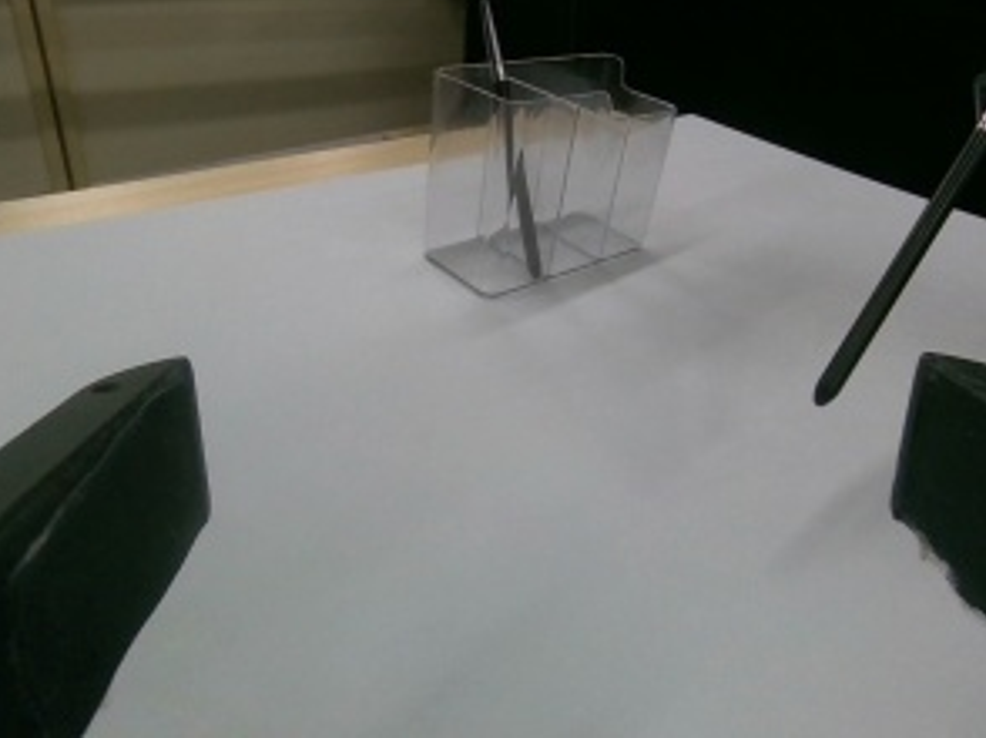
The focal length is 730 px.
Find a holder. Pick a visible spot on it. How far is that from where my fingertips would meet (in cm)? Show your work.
Where the fingertips would meet: at (539, 384), depth ≈ 11.4 cm
Holder: at (588, 125), depth ≈ 35.1 cm
Ahead = object depth - fingertip depth = 35.1 - 11.4 = 23.7 cm
Right of the fingertips ≈ 4.4 cm
Down from the fingertips ≈ -10.9 cm
Straight-line distance = √(ahead² + right² + down²) = √(23.7² + 4.4² + (-10.9)²) = 26.5 cm
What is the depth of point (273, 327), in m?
0.329
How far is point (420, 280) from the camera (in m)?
0.379
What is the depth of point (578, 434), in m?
0.288
